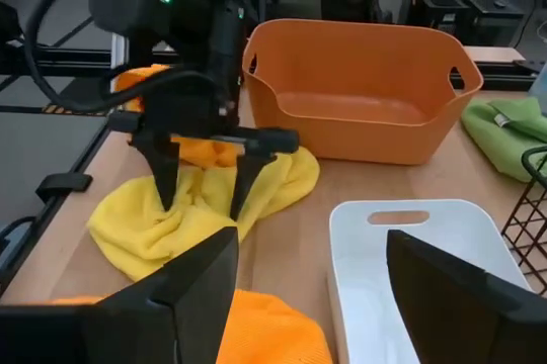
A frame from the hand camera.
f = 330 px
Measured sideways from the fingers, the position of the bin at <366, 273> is 67 mm right.
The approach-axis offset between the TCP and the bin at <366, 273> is 171 mm.
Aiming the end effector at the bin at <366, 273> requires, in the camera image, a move down.
